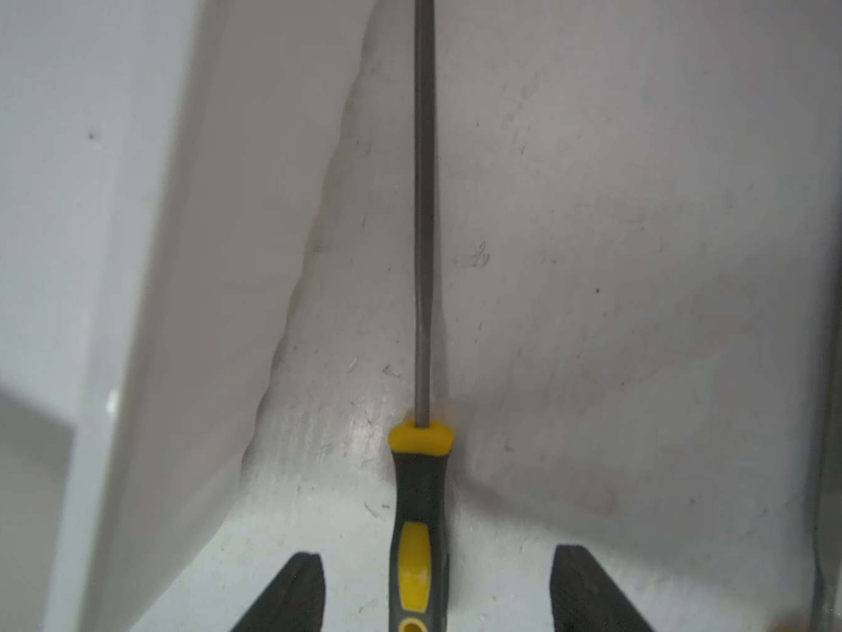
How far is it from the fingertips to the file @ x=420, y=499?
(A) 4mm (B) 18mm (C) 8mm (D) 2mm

(B) 18mm

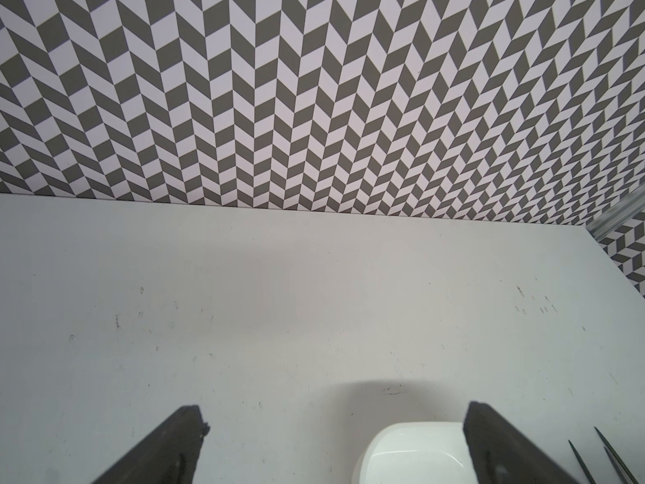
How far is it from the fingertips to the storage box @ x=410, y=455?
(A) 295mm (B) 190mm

(A) 295mm

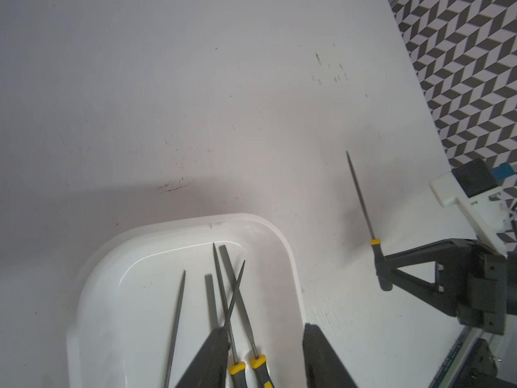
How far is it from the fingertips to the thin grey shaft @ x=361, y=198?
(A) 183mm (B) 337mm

(B) 337mm

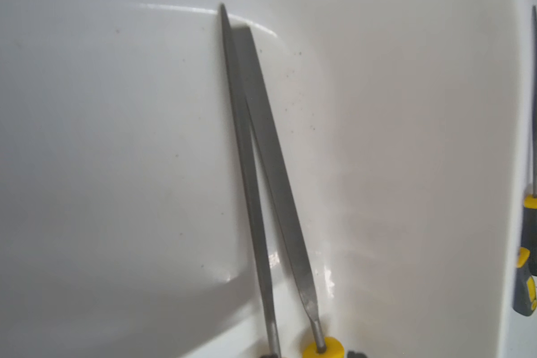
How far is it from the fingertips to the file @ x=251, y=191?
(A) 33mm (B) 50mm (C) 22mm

(B) 50mm

